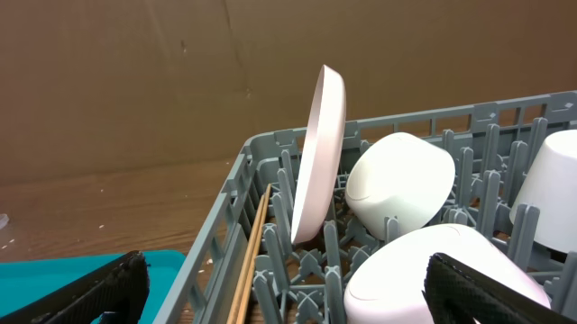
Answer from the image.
Q: Determine whether the point at (344, 281) or the point at (146, 192) is closer to the camera.
A: the point at (344, 281)
Q: Work out how far the point at (146, 192) is from the point at (160, 140). Give it in inches.
A: roughly 5.4 inches
Q: Camera-to-point at (443, 30) range in inches?
A: roughly 20.6 inches
Q: How far does the point at (47, 31) sit from the point at (274, 110) in inches?
A: roughly 18.7 inches
Q: please estimate depth for the point at (125, 104)
Give it in inches.
A: roughly 24.9 inches
Q: What's the depth to the point at (160, 140) in inches?
A: roughly 26.2 inches
Q: distance camera the point at (47, 31)
Give it in inches.
A: roughly 22.5 inches
